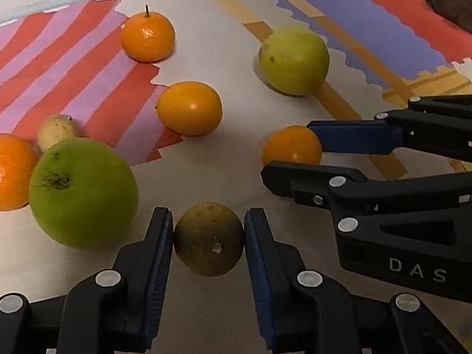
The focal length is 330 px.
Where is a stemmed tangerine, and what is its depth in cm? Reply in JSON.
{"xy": [148, 36], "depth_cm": 22.6}
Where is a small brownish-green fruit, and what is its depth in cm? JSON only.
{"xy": [208, 247], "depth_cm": 11.2}
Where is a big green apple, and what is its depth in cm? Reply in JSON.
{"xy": [83, 194], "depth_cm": 12.0}
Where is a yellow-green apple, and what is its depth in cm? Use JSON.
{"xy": [293, 60], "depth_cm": 20.6}
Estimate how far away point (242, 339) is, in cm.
12.4
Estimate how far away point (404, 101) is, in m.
0.251
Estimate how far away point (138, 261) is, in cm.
8.7
